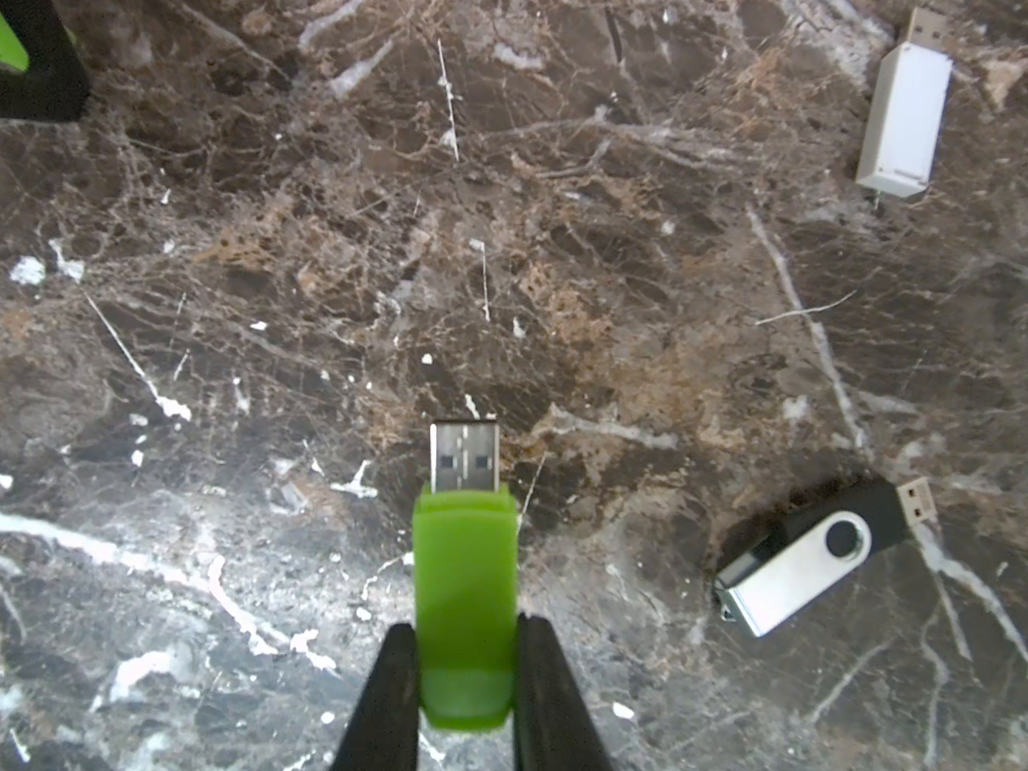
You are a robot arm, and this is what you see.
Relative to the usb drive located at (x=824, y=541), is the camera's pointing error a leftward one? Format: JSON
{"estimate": "yes"}
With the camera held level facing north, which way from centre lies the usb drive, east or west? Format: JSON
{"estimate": "east"}
